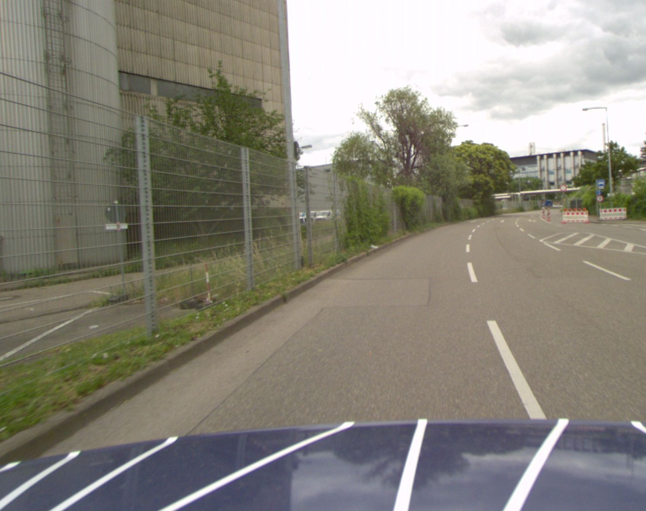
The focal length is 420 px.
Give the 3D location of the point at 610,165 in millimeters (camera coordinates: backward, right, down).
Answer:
(-37043, 29725, -9022)

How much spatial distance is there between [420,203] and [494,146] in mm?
36834

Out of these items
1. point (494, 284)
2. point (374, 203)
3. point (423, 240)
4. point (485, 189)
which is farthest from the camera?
point (485, 189)

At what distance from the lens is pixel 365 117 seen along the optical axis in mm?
44365

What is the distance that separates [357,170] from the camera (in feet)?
134

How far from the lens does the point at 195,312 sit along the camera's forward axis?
6.27 m

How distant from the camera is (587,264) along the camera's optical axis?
32.5 feet

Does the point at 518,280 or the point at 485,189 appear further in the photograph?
the point at 485,189

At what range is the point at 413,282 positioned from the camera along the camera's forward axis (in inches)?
364

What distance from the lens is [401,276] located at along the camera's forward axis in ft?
33.5

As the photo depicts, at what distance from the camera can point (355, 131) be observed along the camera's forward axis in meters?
40.1

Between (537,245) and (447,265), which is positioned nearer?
(447,265)

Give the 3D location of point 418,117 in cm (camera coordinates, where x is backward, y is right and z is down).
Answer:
(-4138, 1004, -1431)

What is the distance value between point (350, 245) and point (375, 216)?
4.18 meters

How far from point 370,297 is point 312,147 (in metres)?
31.4

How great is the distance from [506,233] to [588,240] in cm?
572

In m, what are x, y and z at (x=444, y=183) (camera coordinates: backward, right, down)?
(-40.13, 12.45, -7.20)

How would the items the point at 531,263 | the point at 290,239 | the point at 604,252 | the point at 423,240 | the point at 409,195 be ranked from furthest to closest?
the point at 409,195 > the point at 423,240 > the point at 604,252 > the point at 531,263 > the point at 290,239

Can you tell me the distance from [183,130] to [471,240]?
58.6 feet

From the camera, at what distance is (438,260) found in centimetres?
1222

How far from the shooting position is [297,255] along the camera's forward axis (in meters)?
9.95

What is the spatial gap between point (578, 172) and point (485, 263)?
2140 inches

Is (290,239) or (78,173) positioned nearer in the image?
(290,239)
